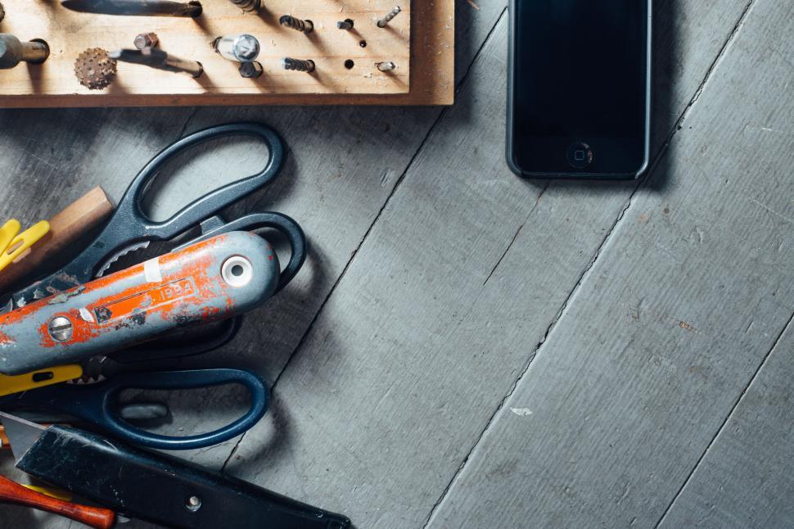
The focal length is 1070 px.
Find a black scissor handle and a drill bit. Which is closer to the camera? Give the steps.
Black scissor handle: at (174, 382), depth ≈ 46.8 cm
Drill bit: at (159, 61), depth ≈ 40.3 cm
Compare the depths: 40.3 < 46.8
Answer: drill bit
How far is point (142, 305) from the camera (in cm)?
44.2
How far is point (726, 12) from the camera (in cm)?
47.2
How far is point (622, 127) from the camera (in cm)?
46.9
